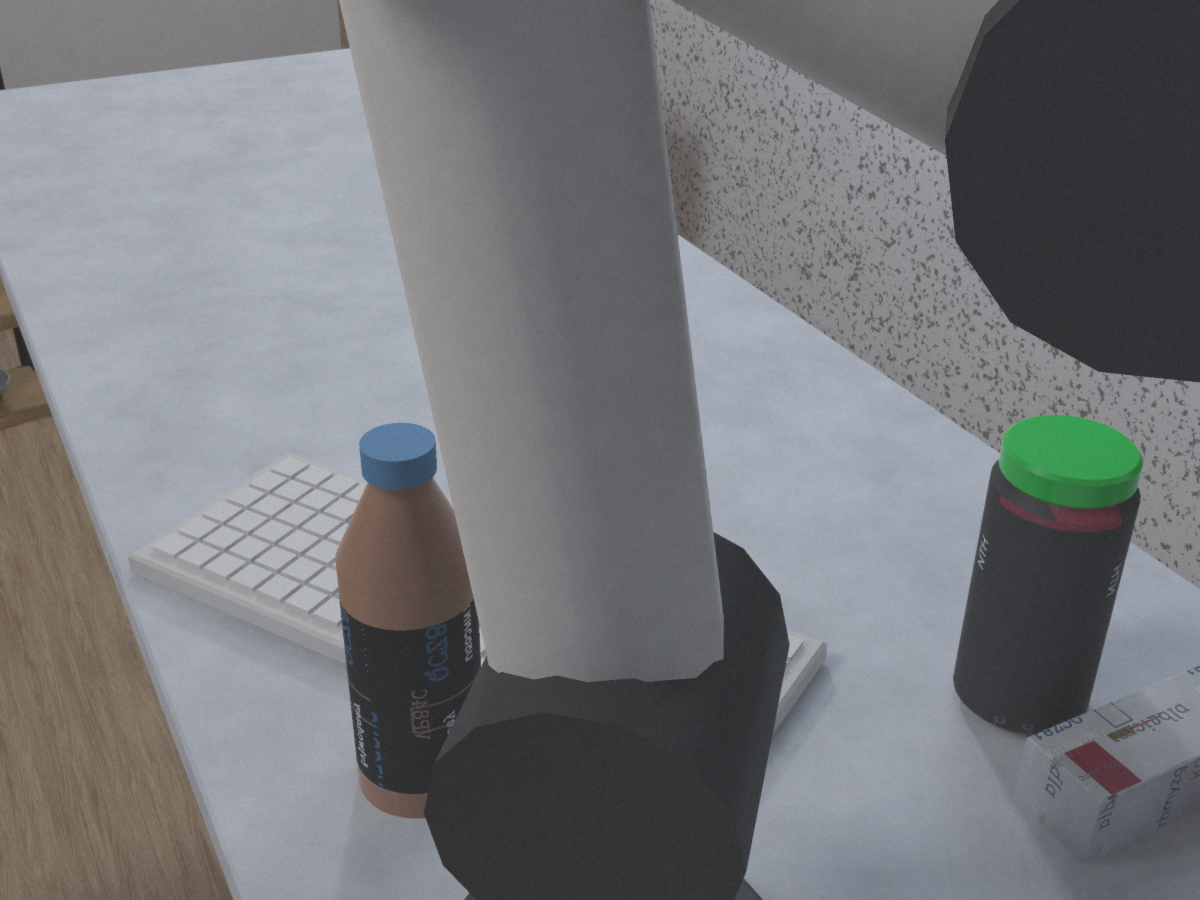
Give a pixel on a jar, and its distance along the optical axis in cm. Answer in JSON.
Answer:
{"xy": [1046, 571], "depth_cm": 61.0}

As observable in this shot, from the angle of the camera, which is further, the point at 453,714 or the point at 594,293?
the point at 453,714

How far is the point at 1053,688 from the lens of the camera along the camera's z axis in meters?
0.642

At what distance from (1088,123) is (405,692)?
389 millimetres

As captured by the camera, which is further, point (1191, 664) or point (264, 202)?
point (264, 202)

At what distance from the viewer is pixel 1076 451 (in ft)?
1.995

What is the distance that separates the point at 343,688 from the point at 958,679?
30.3 cm

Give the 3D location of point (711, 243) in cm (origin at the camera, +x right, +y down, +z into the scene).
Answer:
(13.0, -24.0, 161.4)

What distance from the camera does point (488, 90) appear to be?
316 millimetres

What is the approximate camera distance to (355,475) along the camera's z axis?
0.857m

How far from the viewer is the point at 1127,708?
0.625m

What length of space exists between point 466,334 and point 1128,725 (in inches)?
15.99

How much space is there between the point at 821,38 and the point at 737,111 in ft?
4.057

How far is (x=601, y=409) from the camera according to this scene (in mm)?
358

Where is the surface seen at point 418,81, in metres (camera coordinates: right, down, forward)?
(-0.042, -0.085, 0.320)

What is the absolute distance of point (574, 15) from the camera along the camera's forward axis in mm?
314

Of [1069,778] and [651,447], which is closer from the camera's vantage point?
[651,447]

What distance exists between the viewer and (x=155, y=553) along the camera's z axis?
2.495 feet
